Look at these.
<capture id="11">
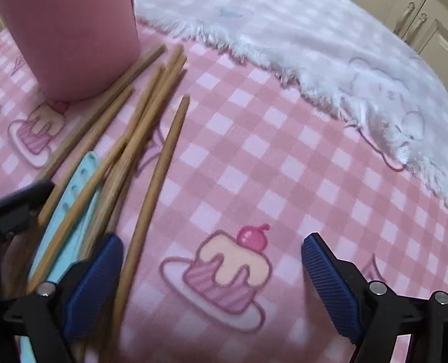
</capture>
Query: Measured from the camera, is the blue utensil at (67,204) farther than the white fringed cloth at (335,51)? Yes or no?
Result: no
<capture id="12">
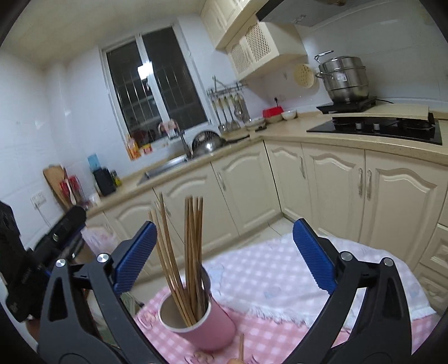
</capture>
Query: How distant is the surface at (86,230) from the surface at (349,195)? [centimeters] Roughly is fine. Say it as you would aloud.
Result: one hundred sixty-four centimetres
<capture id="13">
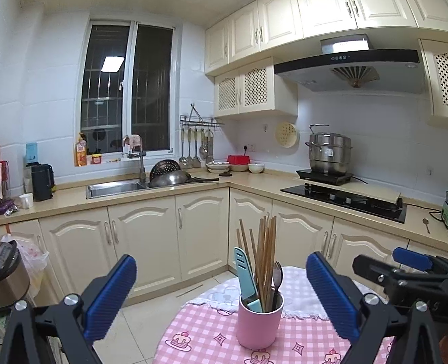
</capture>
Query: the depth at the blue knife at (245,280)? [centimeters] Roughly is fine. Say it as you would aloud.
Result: thirty-four centimetres
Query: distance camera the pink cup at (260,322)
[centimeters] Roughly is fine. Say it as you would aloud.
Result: twenty-eight centimetres
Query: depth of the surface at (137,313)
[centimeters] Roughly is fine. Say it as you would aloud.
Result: one hundred ten centimetres
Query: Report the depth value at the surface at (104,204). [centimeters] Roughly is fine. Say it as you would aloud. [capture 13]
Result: ninety-nine centimetres
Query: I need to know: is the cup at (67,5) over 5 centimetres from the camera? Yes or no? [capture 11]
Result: yes
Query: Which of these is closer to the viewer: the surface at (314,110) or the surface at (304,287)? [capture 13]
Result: the surface at (304,287)
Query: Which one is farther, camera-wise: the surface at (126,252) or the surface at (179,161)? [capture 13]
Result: the surface at (179,161)
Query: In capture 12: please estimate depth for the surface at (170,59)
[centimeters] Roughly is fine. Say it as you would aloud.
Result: one hundred forty-eight centimetres
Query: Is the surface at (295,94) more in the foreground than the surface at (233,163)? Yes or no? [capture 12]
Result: no
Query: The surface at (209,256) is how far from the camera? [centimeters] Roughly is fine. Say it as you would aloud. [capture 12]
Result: one hundred thirty centimetres
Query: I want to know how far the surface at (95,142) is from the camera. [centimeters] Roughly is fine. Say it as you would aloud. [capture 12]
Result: one hundred thirty centimetres
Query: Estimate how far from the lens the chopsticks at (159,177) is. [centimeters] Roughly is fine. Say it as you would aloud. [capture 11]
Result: thirteen centimetres
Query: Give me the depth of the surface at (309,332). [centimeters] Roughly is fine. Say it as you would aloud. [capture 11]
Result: ten centimetres
